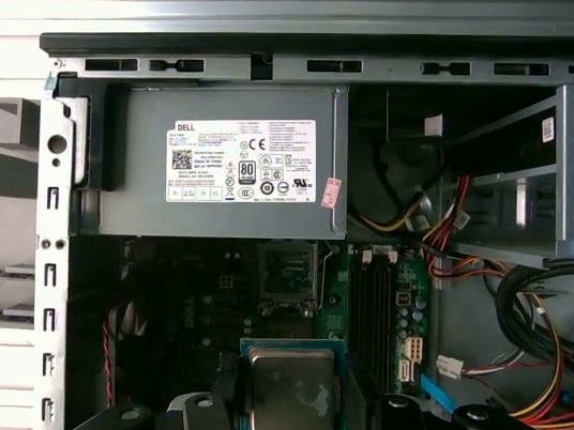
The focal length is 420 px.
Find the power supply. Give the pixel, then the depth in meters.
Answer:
[235,162], 0.218 meters

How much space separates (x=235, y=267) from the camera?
35.4 cm

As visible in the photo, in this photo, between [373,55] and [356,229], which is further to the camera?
[356,229]

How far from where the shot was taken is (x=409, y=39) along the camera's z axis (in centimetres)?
20.7

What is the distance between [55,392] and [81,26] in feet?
1.056

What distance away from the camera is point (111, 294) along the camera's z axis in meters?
0.260

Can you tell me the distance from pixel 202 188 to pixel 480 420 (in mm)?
158

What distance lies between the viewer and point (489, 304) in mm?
373

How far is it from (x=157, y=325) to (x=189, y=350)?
6.0 centimetres

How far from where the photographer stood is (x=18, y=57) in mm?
374

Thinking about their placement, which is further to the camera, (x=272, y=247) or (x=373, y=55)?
(x=272, y=247)

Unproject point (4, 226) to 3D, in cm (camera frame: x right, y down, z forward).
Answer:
(-25.5, 1.0, 36.7)

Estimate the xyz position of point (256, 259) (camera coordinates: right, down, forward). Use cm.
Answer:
(-2.6, 3.7, 35.3)

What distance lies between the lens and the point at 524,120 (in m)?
0.256

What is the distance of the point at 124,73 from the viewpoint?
0.208 m

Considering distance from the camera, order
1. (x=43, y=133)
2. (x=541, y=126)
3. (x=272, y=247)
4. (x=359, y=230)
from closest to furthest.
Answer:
(x=43, y=133) < (x=541, y=126) < (x=272, y=247) < (x=359, y=230)

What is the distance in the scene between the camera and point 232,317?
1.155ft

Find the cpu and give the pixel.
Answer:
(291, 390)

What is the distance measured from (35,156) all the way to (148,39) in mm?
229

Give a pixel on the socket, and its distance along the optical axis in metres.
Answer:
(291, 274), 0.357 metres
